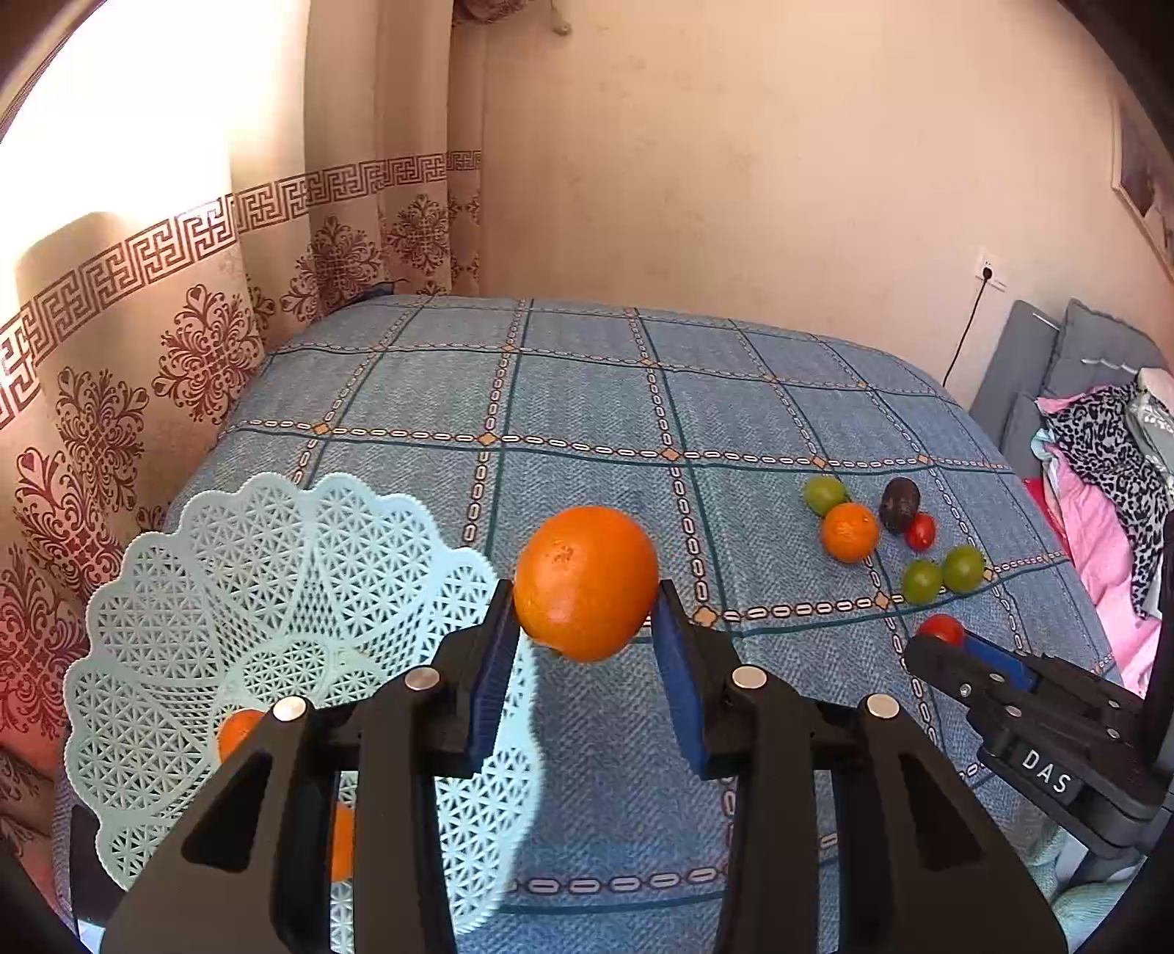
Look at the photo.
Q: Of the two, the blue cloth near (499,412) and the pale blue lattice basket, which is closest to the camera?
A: The pale blue lattice basket.
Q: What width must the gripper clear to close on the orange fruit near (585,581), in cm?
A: Approximately 3.4 cm.
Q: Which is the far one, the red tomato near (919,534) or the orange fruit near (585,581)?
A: The red tomato.
